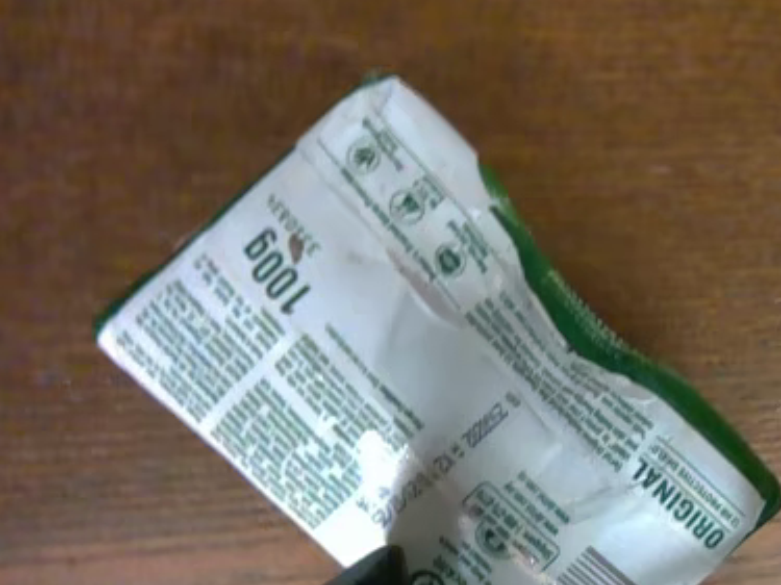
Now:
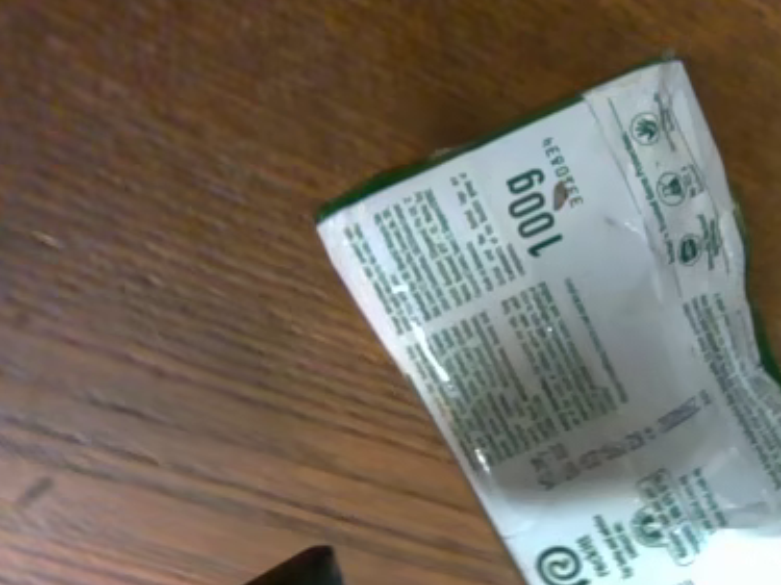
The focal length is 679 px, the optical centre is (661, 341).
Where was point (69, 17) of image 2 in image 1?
out of view
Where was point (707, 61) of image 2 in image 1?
[427, 55]
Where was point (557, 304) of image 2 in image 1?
[324, 353]
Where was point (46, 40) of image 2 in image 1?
out of view
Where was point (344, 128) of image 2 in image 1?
[126, 275]
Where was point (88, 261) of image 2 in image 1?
out of view
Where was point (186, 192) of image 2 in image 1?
[17, 396]
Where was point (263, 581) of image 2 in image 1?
on the gripper
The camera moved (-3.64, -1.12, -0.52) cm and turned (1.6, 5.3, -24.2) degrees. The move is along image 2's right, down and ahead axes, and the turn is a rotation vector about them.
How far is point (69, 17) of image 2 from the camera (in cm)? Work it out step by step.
In image 1: out of view, so can't triangulate
Depth by eye ≈ 10.2 cm
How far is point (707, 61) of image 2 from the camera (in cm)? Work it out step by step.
In image 1: (427, 55)
Lens distortion: small
Corrected for the turn = (427, 55) rotated by (-1.6, -5.3, 24.2) degrees = (498, -16)
Parallax in x = 498 - 707 = -209 px
Pixels from centre = 498 - 661 = -163 px
Depth = (focal length · move right - pixels from centre · move ahead) / parallax = (679 · (-3.64) - (-163) · (-0.52)) / (-209) = (-2471.56 - 84.76) / (-209) = -2556.32 / (-209) = 12.2 cm
